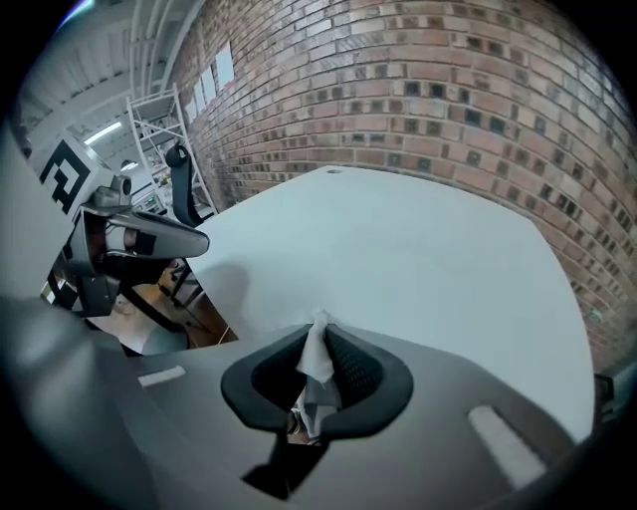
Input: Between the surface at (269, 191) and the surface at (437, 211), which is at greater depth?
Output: The surface at (269, 191).
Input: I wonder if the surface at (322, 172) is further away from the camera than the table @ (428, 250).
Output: Yes.
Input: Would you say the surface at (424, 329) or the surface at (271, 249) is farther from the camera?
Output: The surface at (271, 249).
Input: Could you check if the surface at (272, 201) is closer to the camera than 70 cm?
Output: Yes.
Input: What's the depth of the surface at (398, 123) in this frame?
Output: 36.0 cm.
